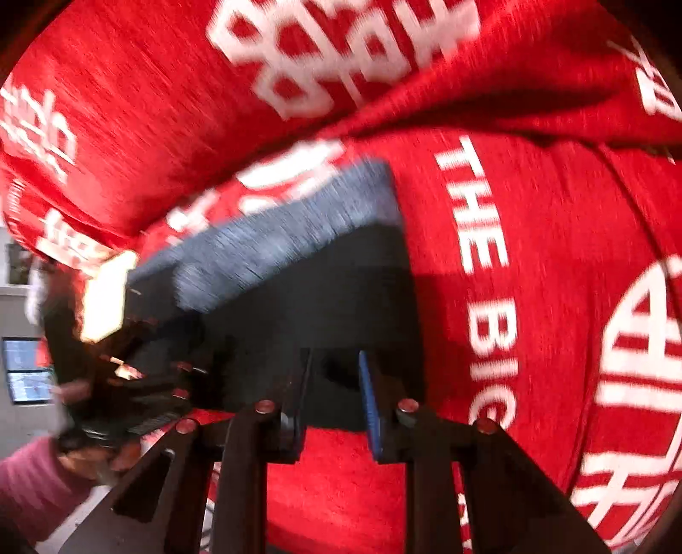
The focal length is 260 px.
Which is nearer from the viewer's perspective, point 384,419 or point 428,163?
point 384,419

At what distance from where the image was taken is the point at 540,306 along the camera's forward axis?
136mm

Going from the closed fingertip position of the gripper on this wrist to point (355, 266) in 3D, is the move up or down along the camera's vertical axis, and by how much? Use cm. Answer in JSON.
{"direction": "up", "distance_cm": 4.9}

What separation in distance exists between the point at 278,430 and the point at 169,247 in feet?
0.995

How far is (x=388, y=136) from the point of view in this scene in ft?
0.646

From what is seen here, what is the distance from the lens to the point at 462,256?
0.162m

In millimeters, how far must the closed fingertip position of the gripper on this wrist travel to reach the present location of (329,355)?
8

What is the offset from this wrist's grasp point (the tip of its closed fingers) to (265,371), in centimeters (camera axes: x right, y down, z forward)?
(-4.5, 1.5, 2.9)

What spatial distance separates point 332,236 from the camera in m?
0.155

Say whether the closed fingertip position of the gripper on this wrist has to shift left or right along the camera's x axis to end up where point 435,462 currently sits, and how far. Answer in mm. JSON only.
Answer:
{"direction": "right", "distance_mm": 24}

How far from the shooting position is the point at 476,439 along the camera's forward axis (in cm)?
6.1

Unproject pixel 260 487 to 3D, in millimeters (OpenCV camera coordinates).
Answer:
(-18, 47, 48)

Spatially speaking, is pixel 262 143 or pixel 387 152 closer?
pixel 387 152

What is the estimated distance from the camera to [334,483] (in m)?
0.171

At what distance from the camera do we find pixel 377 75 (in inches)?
5.59

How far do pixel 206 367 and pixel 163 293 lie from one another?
0.516ft

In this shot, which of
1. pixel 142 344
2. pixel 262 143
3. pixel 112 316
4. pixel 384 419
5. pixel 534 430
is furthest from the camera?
pixel 112 316

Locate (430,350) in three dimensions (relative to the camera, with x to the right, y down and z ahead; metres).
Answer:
(0.062, 0.040, 0.161)

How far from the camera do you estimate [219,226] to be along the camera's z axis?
23.6cm

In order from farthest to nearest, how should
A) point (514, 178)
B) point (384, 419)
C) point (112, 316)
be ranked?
point (112, 316) → point (514, 178) → point (384, 419)

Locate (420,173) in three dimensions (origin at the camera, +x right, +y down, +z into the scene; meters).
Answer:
(0.066, -0.091, 0.182)

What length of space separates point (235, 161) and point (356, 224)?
207mm

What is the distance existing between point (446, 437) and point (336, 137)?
0.821 ft

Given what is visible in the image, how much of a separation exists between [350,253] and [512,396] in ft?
0.458

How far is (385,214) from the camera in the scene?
6.03 inches

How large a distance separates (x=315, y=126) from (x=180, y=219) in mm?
274
